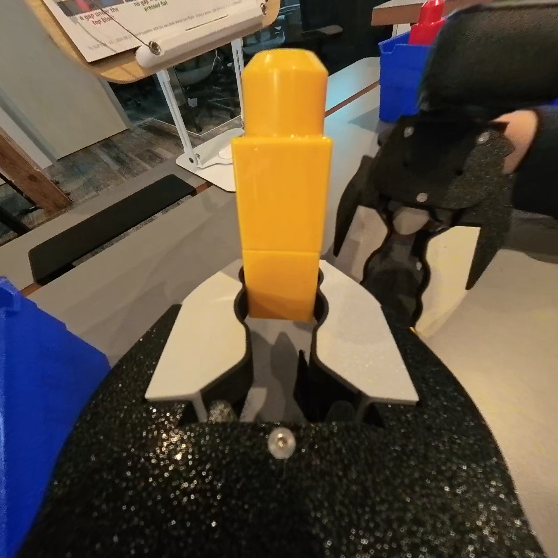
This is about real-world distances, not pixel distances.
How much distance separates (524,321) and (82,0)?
0.484 meters

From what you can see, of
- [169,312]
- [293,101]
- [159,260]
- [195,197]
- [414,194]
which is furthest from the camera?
[195,197]

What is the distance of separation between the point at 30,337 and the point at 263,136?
17.5 centimetres

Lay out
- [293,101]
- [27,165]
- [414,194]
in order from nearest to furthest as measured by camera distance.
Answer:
[293,101] < [414,194] < [27,165]

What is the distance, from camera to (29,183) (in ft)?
5.635

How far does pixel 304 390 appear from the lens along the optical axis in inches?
6.96

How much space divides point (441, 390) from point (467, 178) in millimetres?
140

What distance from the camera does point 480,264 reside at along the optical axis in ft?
0.487

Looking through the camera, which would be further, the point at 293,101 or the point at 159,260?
the point at 159,260

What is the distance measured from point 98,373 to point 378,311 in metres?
0.214

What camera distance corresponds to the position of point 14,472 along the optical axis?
8.6 centimetres

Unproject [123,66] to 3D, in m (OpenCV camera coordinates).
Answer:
(-0.171, -0.234, 0.259)

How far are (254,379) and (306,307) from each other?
0.109 metres

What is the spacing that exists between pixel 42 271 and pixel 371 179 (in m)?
0.428

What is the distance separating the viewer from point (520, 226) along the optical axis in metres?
0.233

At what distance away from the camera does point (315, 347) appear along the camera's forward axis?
76 millimetres

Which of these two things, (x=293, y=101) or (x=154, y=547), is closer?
(x=154, y=547)

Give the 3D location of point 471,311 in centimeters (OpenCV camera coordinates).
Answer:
(15.6, 2.6, 19.1)

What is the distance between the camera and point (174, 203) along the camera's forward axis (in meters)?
0.384

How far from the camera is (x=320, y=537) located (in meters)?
0.038

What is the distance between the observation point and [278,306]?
0.108 m

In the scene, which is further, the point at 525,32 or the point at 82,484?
the point at 525,32

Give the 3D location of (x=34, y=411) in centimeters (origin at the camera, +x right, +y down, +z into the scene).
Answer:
(-11.5, 6.2, 11.0)
